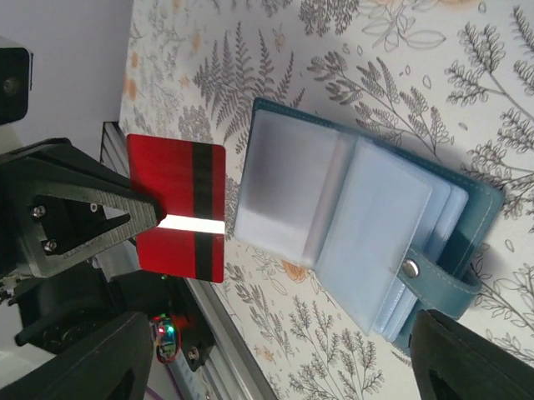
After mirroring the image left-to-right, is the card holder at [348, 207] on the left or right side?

Left

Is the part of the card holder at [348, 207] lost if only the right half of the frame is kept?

No

